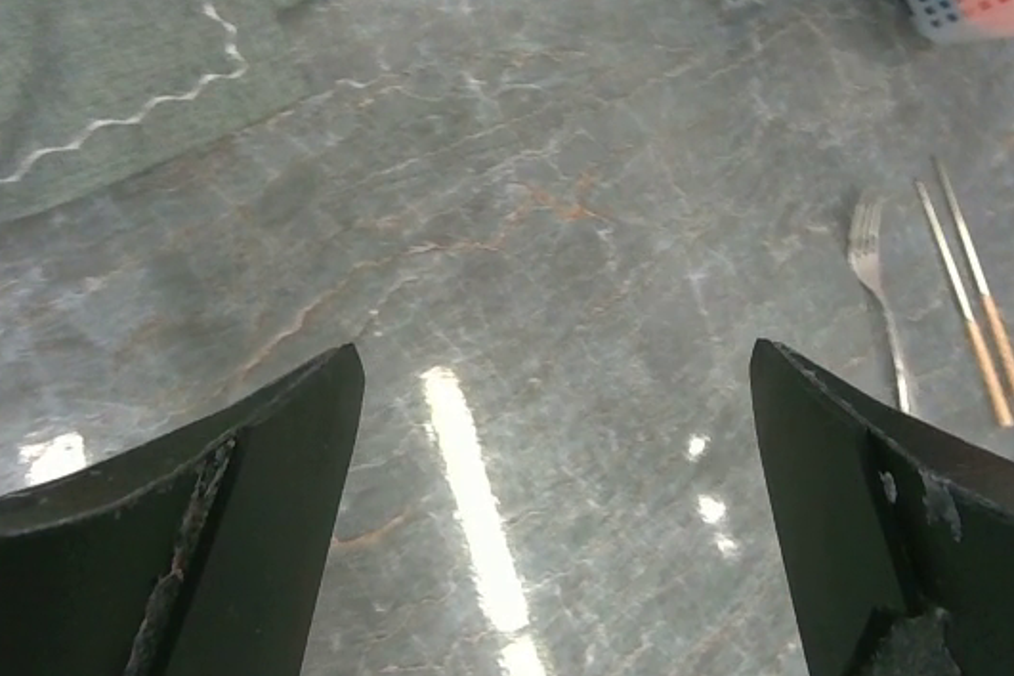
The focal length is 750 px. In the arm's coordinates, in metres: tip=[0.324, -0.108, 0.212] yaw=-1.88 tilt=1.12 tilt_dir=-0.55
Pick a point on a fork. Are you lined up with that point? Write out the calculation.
Fork: pixel (864, 235)
Going straight down, the gripper lands at: (360, 389)
Error right in the picture ≈ 0.317 m
Error up in the picture ≈ 0.100 m
Picture right, in the arm's axes = (cos(yaw), sin(yaw)) = (cos(-1.88), sin(-1.88)) = (-0.304, -0.953)
Picture up, in the arm's axes = (-sin(yaw), cos(yaw)) = (0.953, -0.304)
Move = error right × picture right + error up × picture up = 0.317 × (-0.304, -0.953) + 0.100 × (0.953, -0.304) = (-0.001, -0.333) m
New position = tip + move = (0.324, -0.108) + (-0.001, -0.333) = (0.323, -0.441) m
Length of the move = √((-0.001)² + (-0.333)²) = 0.333 m
Lined up (within 0.02 m)? 0.333 ≥ 0.02, so no
